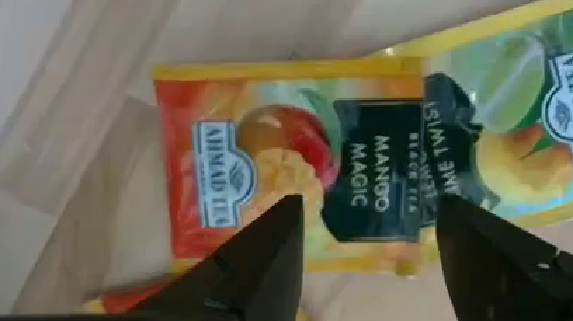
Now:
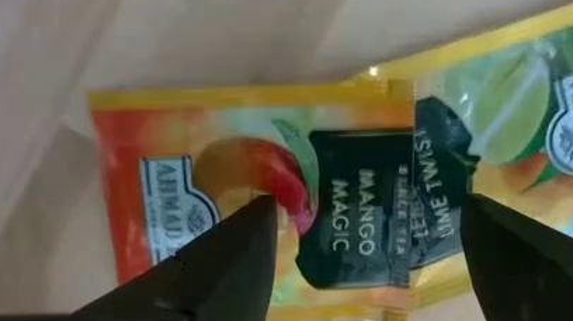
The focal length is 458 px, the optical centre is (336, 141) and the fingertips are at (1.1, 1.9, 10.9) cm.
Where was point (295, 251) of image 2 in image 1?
[320, 205]
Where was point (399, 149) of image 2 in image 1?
[410, 117]
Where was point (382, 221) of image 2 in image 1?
[396, 181]
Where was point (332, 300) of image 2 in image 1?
[352, 252]
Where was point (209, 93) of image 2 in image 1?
[252, 67]
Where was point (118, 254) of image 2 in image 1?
[172, 206]
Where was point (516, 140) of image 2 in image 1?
[515, 112]
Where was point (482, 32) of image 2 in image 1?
[486, 16]
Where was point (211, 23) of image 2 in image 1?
[255, 8]
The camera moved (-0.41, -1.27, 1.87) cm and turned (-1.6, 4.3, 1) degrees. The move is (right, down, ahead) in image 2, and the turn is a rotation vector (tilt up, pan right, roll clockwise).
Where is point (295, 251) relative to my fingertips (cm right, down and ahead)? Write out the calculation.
Same point in image 1: (320, 205)
Lens distortion: small
With the camera's turn undone = (320, 205) rotated by (1.6, -4.3, -1) degrees = (287, 193)
Shift in y = 193 − 251 = -58 px
Pixels from centre = 193 − 141 = 52 px
Depth = (focal length × move down − pixels from centre × move ahead) / shift = (458 × (-1.27) − 52 × 1.87) / (-58) = (-581.66 − 97.24) / (-58) = -678.9 / (-58) = 11.7 cm
Right of the camera = (x − centre x) × depth / focal length = (295 − 336) × 11.7 / 458 = -1.0 cm
Down from the camera = (y − centre y) × depth / focal length = (251 − 141) × 11.7 / 458 = 2.8 cm
From the fingertips = (right, down, depth) − fingertips = (-1.0, 2.8, 11.7) − (1.1, 1.9, 10.9) = (-2.1, 0.9, 0.8) cm
Between the fingers? maybe
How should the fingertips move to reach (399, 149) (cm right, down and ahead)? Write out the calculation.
Same point in image 1: (410, 117)
Lens distortion: small
With the camera's turn undone = (410, 117) rotated by (1.6, -4.3, -1) degrees = (375, 103)
Shift in y = 103 − 149 = -46 px
Pixels from centre = 103 − 141 = -38 px
Depth = (focal length × move down − pixels from centre × move ahead) / shift = (458 × (-1.27) − (-38) × 1.87) / (-46) = (-581.66 − (-71.06)) / (-46) = -510.6 / (-46) = 11.1 cm
Right of the camera = (x − centre x) × depth / focal length = (399 − 336) × 11.1 / 458 = 1.5 cm
Down from the camera = (y − centre y) × depth / focal length = (149 − 141) × 11.1 / 458 = 0.2 cm
From the fingertips = (right, down, depth) − fingertips = (1.5, 0.2, 11.1) − (1.1, 1.9, 10.9) = (0.4, -1.7, 0.2) cm
Between the fingers? maybe
